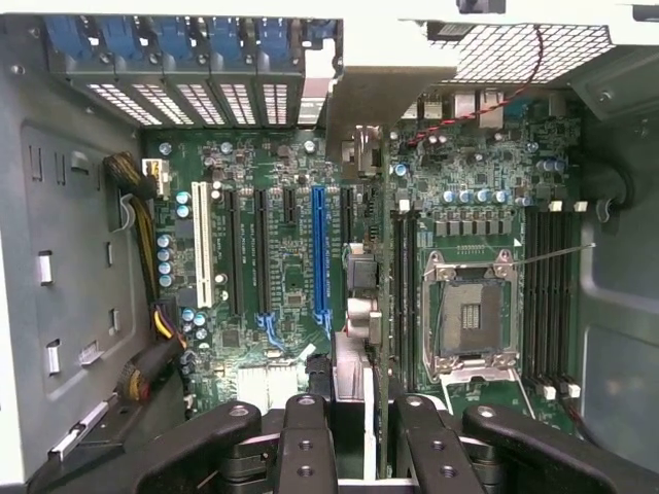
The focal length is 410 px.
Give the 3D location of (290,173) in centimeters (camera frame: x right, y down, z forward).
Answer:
(-2.7, -5.6, 29.1)

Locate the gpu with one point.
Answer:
(361, 310)

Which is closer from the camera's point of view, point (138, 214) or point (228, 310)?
point (138, 214)

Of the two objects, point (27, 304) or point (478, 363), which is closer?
point (27, 304)

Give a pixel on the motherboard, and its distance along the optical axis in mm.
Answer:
[453,155], 302 mm

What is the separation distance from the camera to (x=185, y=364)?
287 mm

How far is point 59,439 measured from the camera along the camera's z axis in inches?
6.72

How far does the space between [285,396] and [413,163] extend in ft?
0.64

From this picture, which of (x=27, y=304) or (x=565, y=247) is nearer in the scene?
(x=27, y=304)

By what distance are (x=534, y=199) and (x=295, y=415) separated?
0.28 metres

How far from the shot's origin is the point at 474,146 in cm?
30.4

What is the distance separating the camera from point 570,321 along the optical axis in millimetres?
323

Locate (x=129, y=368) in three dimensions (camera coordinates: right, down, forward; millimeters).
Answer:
(-111, 65, 225)

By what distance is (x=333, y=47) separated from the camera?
0.18 m

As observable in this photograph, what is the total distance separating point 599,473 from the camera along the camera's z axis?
76 millimetres

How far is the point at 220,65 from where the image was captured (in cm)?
17.7

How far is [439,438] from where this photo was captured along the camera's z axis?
88 millimetres

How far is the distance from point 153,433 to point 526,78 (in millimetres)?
309

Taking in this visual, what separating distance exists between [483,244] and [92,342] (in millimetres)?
266
